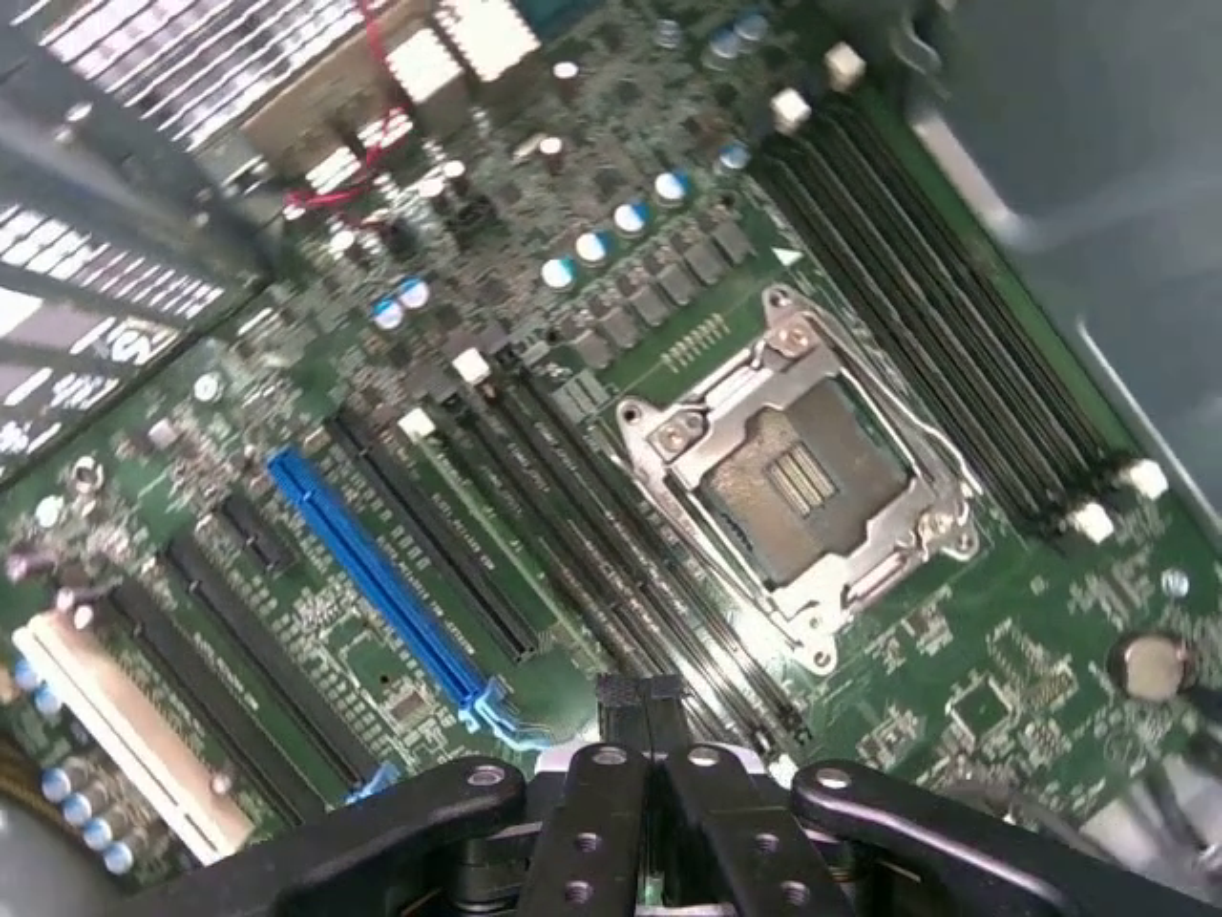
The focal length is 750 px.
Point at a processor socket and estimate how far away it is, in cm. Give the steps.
Pixel: (795, 469)
Endpoints: (714, 371), (894, 582)
Apparent size = √((894 - 714)² + (582 - 371)²) = 277 px
Real size ≈ 8.3 cm
Depth = focal length · real size / apparent size = 750 · 8.3 / 277 = 22.5 cm
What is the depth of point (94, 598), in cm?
21.4
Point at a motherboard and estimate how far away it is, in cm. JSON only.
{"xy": [655, 377], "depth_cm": 22.6}
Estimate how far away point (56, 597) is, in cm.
21.1
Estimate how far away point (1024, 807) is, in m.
0.225
